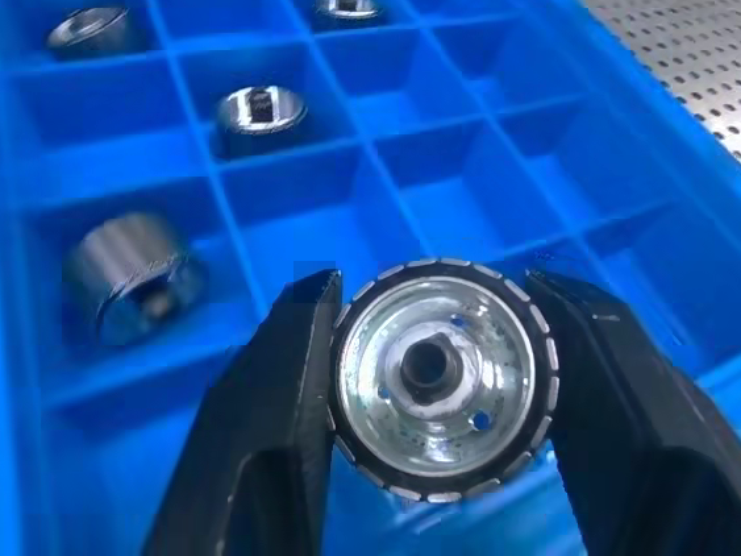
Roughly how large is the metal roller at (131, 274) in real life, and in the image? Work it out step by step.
Actual span ≈ 3.1 cm
Endpoints: (81, 303), (184, 246)
Span in pixels = √((184 - 81)² + (303 - 246)²) = 118 px
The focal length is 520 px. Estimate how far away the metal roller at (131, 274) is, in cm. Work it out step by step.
Distance from the camera = focal length · actual span / span in pixels = 520 · 3.1 / 118 = 13.7 cm
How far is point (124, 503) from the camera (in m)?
0.124
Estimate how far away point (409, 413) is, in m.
0.087
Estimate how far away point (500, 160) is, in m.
0.189
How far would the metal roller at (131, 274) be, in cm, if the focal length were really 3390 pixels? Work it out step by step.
Distance from the camera = focal length · actual span / span in pixels = 3390 · 3.1 / 118 = 89.1 cm
